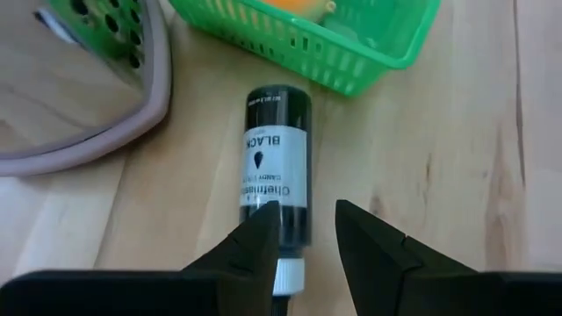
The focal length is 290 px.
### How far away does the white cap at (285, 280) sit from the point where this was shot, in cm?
The camera is 11.9 cm from the white cap at (285, 280).

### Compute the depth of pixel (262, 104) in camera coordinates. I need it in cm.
13.9 cm or so.

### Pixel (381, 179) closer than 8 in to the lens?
Yes

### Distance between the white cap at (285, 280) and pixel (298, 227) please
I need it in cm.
approx 2.2 cm

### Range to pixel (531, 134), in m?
It's 0.171 m away.

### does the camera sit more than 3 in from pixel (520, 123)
Yes

